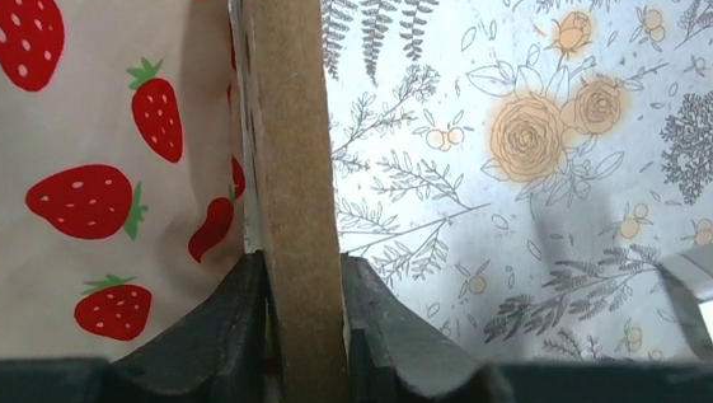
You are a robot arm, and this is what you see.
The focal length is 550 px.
Operator: Tell me which of the point at (313, 179) and the point at (702, 5) sits nearer to the lens.
A. the point at (313, 179) B. the point at (702, 5)
Robot: A
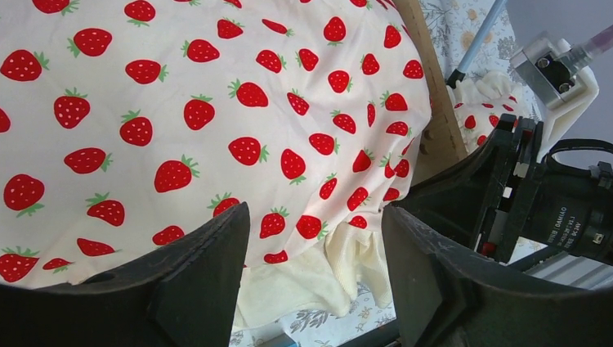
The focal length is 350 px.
Operator: Tell me which of the point at (331, 221) and the point at (126, 114) sits nearer to the lens.
A. the point at (331, 221) B. the point at (126, 114)
Robot: B
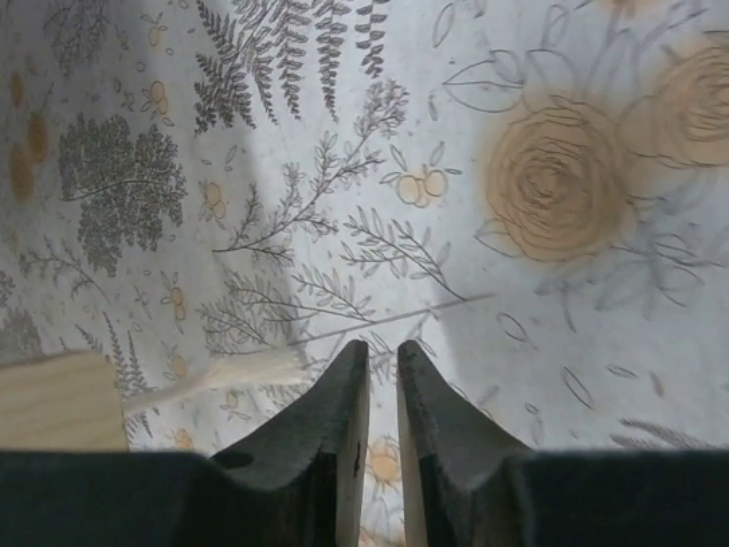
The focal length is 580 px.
Operator: Tell me which of the point at (321, 385) and the point at (641, 409) sits nearer to the lens.
A. the point at (641, 409) B. the point at (321, 385)
Robot: B
